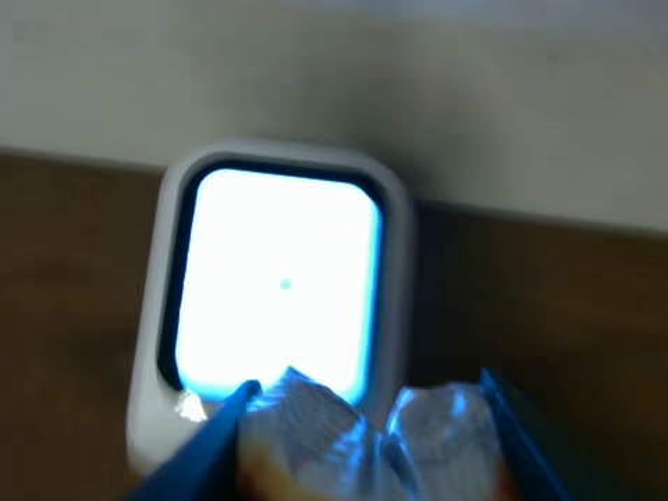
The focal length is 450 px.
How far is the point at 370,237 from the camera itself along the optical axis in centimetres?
15.0

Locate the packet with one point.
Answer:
(329, 419)

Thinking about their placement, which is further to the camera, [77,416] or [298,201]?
[77,416]

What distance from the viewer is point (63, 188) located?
247mm

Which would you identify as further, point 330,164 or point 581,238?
point 581,238

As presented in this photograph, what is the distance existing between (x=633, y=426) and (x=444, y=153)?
17.2 cm

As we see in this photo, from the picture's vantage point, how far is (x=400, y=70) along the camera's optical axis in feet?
0.817

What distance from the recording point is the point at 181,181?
0.151 meters

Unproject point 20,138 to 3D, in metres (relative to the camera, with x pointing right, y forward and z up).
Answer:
(-0.168, 0.253, 0.060)

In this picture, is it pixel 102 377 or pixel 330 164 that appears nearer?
pixel 330 164

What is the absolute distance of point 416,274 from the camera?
239mm

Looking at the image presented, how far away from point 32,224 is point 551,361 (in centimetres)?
27.2

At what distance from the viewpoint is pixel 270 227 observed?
0.150 m

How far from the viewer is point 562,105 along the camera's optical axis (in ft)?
0.810

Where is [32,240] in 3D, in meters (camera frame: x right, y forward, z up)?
(-0.149, 0.233, 0.005)

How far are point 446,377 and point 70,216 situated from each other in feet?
0.680

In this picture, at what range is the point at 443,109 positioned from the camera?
25.3cm

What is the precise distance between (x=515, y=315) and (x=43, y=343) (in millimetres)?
228
